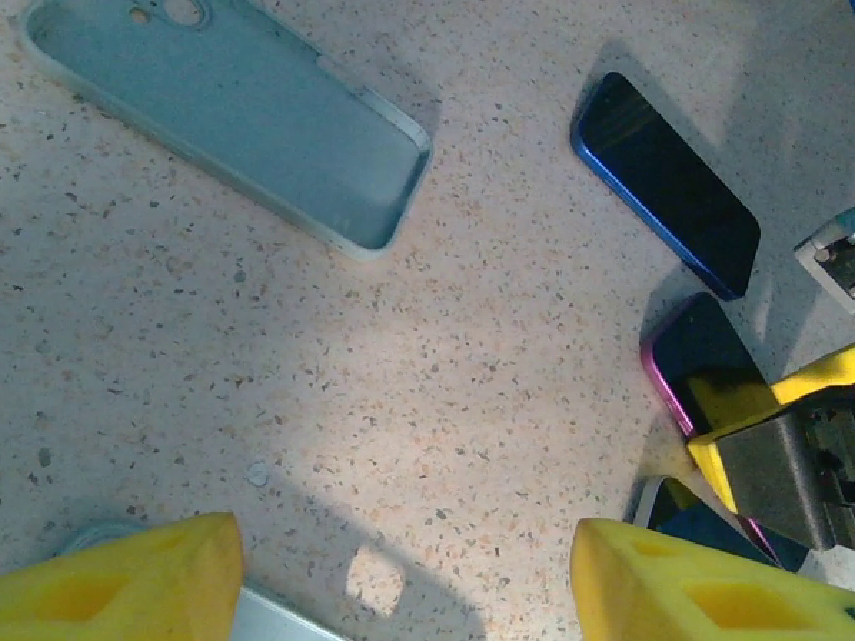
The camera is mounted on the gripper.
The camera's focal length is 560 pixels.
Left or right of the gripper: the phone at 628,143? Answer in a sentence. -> To line up with the phone at 628,143, the gripper must shift right.
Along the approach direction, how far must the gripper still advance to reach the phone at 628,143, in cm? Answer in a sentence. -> The forward distance from the fingertips along the gripper's pointing direction to the phone at 628,143 is 26.8 cm.
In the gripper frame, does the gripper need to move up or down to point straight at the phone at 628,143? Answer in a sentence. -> For pointing at the phone at 628,143, the required vertical shift in the gripper frame is up.
